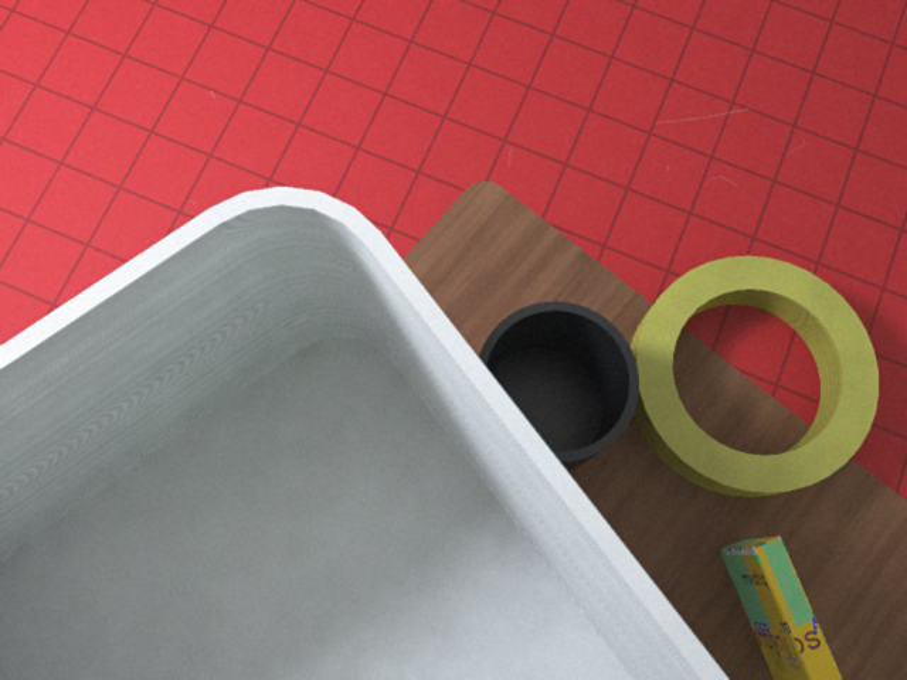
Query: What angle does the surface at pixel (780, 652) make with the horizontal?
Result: About 90 degrees.
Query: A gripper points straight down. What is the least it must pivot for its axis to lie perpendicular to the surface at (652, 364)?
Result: About 0 degrees.
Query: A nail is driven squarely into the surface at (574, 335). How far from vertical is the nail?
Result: About 90 degrees.
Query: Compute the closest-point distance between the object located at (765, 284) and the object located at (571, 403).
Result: About 9 mm.
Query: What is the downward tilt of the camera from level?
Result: About 75 degrees.
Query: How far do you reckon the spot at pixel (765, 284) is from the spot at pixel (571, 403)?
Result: About 104 mm.
